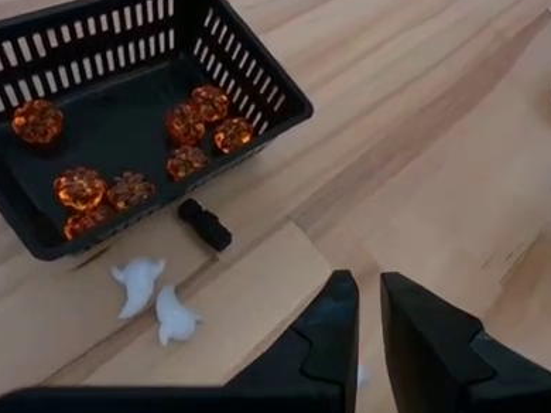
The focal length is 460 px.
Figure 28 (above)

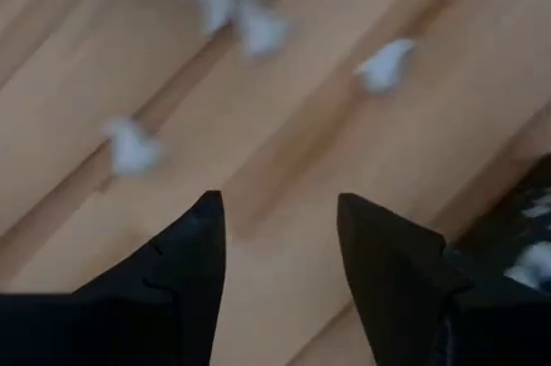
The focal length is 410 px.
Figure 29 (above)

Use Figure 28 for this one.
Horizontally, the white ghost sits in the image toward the left.
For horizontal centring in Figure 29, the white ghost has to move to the left.
